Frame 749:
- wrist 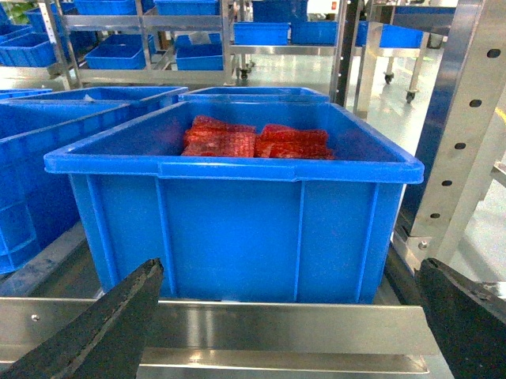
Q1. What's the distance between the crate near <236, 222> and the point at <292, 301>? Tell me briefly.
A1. About 0.115 m.

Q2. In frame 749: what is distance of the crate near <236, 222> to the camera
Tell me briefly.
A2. Its depth is about 0.304 m.

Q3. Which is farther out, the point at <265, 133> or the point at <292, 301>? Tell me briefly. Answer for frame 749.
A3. I think the point at <265, 133>.

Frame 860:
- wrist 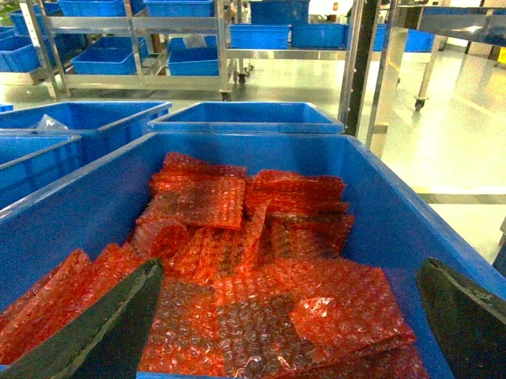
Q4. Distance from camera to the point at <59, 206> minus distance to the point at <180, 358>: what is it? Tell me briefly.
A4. It's 0.079 m farther away.

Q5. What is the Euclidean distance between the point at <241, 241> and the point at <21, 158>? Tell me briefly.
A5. Just about 0.307 m.

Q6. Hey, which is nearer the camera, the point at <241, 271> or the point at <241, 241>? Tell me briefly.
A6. The point at <241, 271> is in front.

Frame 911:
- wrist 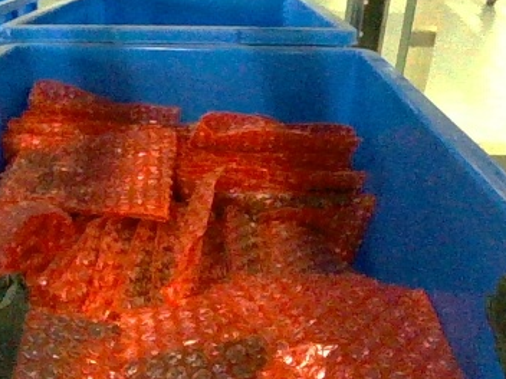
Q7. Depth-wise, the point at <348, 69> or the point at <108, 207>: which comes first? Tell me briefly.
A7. Going with the point at <108, 207>.

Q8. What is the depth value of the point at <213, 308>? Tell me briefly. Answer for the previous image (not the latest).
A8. 0.263 m or so.

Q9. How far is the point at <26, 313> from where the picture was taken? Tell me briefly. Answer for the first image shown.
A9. I'd say 0.330 m.

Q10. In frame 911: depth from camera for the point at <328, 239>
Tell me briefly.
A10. Roughly 0.463 m from the viewpoint.

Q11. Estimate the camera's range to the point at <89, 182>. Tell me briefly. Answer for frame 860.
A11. I'd say 0.341 m.

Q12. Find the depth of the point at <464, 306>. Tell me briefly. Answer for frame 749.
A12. The camera is 0.081 m from the point at <464, 306>.

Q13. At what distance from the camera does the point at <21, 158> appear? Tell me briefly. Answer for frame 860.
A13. 0.411 m or so.

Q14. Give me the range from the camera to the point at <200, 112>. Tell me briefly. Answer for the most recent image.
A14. Close to 0.548 m.

